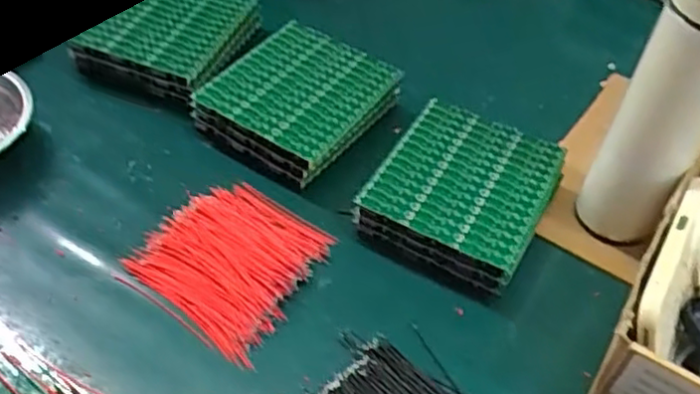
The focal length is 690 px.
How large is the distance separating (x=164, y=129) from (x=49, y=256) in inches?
6.08

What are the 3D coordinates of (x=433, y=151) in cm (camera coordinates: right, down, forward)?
(6.6, -3.6, 54.8)

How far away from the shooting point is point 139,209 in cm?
52.2

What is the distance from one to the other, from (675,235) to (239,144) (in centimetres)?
33.5

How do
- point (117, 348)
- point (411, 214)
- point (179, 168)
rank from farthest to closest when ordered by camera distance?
1. point (179, 168)
2. point (411, 214)
3. point (117, 348)

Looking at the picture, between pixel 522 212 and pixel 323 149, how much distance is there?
16.0 centimetres

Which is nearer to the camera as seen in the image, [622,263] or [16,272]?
[16,272]

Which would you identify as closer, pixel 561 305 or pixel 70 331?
pixel 70 331

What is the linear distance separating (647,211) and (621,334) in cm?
15.0

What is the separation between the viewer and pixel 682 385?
0.39 meters

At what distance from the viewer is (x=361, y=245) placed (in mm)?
534

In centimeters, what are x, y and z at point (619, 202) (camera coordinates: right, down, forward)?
(20.5, 0.4, 52.1)

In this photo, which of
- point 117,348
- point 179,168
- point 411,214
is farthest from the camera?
point 179,168

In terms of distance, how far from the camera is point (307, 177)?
54.9cm

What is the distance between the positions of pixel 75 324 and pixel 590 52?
0.78m

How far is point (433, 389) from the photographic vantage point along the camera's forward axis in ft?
1.45

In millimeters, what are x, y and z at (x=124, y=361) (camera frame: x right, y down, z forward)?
(-146, 106, 444)

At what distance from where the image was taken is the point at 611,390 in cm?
42.6

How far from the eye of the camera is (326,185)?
22.19 inches

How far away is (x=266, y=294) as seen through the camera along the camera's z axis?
0.47m

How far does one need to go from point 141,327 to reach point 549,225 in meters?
0.32

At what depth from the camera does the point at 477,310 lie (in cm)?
50.0
